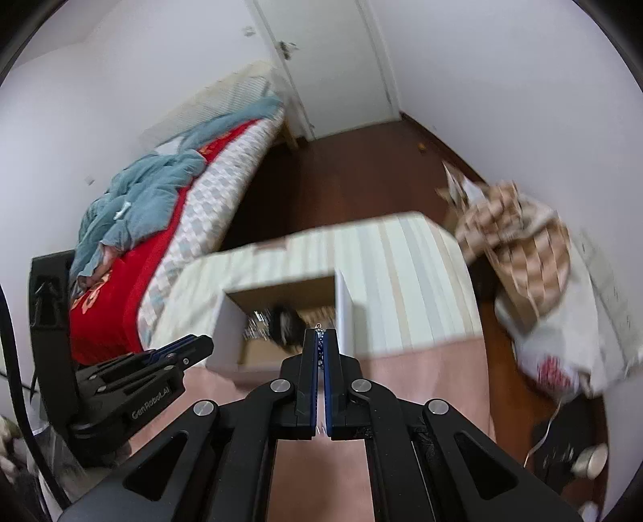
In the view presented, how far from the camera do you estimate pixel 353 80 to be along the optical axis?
1.699 meters

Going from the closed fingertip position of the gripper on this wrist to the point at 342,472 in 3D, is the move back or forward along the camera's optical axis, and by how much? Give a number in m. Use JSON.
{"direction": "forward", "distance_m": 0.079}

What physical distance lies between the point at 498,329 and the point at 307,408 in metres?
0.810

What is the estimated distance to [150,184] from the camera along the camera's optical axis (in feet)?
2.818

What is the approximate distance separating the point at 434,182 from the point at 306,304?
3.939ft

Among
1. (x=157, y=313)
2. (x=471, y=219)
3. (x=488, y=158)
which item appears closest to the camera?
(x=157, y=313)

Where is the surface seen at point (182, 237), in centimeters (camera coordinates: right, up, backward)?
(-39.8, 10.1, -63.5)

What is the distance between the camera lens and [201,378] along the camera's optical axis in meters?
0.342

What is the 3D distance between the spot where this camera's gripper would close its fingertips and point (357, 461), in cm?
19.7

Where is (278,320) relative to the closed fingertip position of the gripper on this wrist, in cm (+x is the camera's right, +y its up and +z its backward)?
(-6.4, -3.6, -23.6)

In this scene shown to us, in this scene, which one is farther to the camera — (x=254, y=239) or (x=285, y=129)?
(x=285, y=129)

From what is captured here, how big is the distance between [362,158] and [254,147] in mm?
815

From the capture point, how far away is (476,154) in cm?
95.4

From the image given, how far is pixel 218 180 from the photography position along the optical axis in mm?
844

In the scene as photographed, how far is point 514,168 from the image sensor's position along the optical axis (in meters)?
0.679

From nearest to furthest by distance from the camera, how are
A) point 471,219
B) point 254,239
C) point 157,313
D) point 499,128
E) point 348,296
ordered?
point 348,296 < point 157,313 < point 471,219 < point 499,128 < point 254,239

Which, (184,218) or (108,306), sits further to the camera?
(184,218)

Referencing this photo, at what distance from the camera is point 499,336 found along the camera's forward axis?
61.1cm

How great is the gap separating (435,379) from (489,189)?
2.806 ft

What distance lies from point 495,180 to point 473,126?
0.948ft

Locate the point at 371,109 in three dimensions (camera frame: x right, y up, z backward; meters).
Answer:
(0.485, 1.532, -1.918)

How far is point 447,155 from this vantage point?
1327 millimetres

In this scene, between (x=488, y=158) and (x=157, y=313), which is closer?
(x=157, y=313)

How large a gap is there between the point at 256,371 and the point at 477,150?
1.299 meters

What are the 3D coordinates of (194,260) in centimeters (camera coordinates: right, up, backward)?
(-33.7, 3.2, -60.4)

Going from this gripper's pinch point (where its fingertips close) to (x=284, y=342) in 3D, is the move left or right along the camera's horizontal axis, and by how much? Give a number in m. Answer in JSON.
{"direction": "left", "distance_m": 0.052}

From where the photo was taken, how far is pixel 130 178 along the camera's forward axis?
885mm
